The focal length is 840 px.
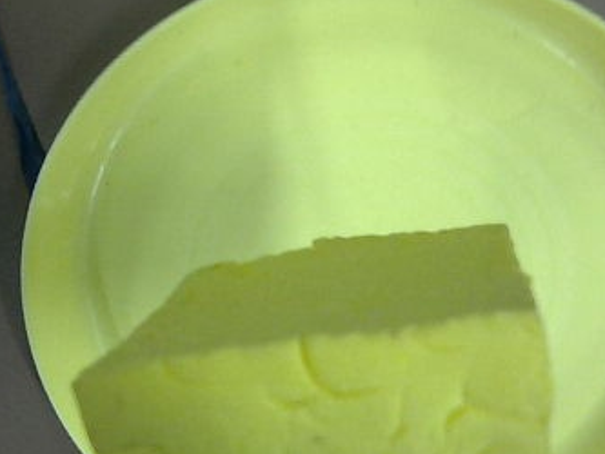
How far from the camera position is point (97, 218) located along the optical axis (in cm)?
24.7

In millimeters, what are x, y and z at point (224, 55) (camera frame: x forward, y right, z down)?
(226, -21, -46)

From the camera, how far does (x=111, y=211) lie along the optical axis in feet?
0.81

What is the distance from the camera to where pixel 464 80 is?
0.23 metres

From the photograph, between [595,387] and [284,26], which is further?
[595,387]

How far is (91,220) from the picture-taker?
24.7cm

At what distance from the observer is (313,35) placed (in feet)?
0.73

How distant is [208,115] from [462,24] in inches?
2.88

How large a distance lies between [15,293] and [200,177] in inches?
2.76

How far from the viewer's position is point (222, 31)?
22.3 cm

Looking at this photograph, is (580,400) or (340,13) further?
(580,400)

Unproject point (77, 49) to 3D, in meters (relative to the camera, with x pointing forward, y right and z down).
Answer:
(0.230, -0.062, -0.049)

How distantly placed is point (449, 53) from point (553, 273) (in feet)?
0.24

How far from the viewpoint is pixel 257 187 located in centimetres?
24.1

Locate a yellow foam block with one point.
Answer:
(338, 451)

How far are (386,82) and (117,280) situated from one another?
0.10 m

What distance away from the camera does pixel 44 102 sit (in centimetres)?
23.6
